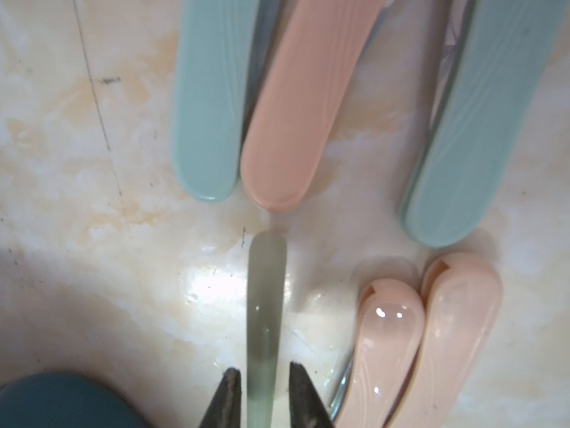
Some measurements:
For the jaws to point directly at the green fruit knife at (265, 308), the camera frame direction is up.
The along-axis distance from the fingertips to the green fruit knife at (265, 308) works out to 17 mm.
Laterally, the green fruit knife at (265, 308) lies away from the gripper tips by 1 mm to the left.
